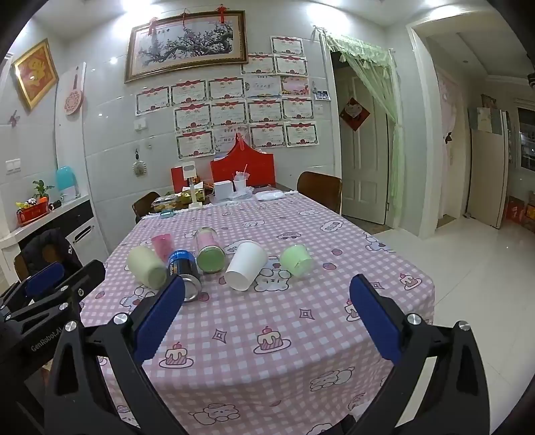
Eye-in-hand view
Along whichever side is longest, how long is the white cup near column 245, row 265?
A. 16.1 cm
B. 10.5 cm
B
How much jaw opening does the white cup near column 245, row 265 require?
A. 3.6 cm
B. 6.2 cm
B
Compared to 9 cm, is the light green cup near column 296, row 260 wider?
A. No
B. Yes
A
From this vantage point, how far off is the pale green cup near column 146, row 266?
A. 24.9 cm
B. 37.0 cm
B
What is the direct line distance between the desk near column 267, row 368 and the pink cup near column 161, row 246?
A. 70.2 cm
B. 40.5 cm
B
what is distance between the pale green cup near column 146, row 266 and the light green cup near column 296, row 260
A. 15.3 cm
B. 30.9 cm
B
